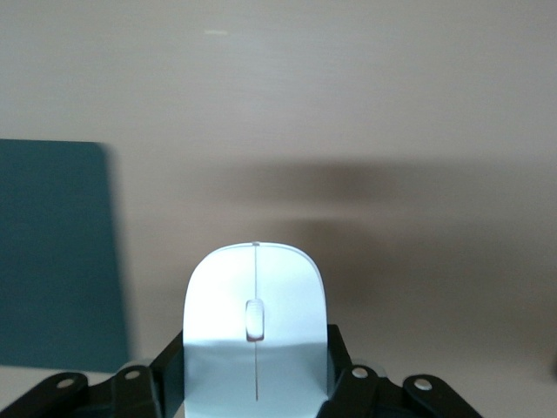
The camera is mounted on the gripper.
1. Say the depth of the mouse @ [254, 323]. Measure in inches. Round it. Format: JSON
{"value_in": 5}
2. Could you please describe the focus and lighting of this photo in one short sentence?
The photo is slightly soft, with dim light and blurry shadows across the pale surface.
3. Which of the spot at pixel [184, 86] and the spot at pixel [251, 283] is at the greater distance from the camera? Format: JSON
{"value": "spot at pixel [184, 86]"}
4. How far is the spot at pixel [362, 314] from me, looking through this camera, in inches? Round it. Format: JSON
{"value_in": 11}
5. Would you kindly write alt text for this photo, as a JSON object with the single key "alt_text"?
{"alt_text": "A white computer mouse between black gripper fingers above a pale surface, with a dark teal flat item at the left."}
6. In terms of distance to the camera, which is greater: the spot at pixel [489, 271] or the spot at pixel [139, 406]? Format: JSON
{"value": "spot at pixel [489, 271]"}
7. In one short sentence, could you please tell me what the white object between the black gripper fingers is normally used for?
It is normally used to move a pointer and click on things on a computer screen.
